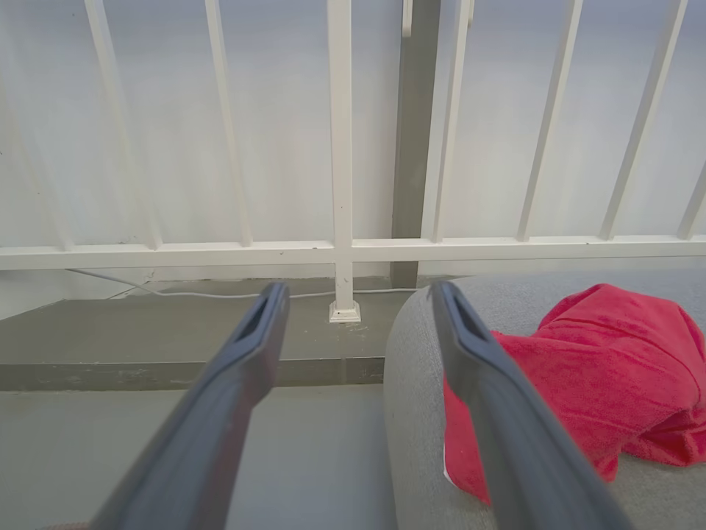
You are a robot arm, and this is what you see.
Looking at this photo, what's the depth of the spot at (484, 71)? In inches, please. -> 32.7 inches.
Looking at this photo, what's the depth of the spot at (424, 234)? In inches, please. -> 38.0 inches.
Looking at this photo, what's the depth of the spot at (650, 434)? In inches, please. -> 9.1 inches.
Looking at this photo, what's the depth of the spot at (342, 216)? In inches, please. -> 28.4 inches.
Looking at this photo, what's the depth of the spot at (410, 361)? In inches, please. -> 16.1 inches.
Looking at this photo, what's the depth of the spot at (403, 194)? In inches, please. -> 35.7 inches.
